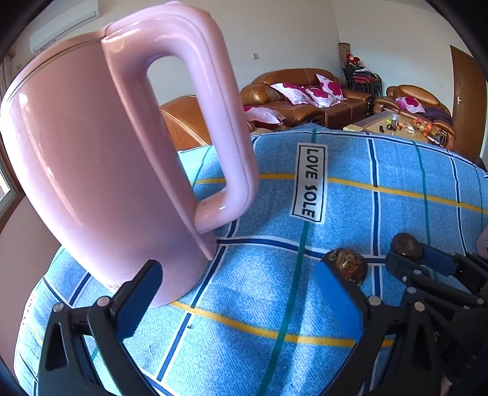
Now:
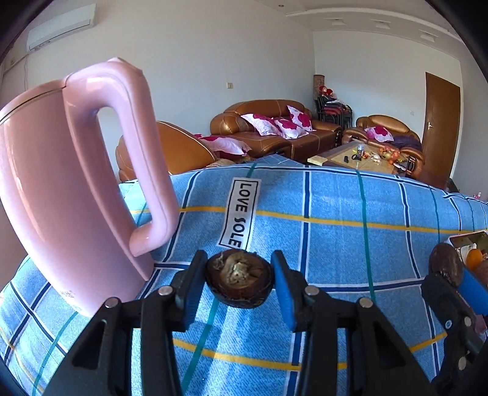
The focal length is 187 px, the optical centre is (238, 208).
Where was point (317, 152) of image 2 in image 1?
[350, 121]
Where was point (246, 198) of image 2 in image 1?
[315, 164]
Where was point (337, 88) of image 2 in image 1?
[363, 57]
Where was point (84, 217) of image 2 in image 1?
[140, 192]
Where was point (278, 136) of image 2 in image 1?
[310, 104]
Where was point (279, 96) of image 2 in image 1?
[306, 64]
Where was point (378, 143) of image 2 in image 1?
[410, 114]
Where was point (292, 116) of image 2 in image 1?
[322, 84]
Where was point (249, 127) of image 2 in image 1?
[280, 97]
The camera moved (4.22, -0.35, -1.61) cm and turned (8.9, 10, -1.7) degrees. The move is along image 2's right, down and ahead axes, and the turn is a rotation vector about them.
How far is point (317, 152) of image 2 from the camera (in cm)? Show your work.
In image 1: (350, 121)
Lens distortion: too large to triangulate
Estimated depth ≈ 229.7 cm
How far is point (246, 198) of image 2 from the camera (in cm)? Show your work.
In image 1: (315, 164)
Lens distortion: too large to triangulate
Estimated depth ≈ 22.9 cm
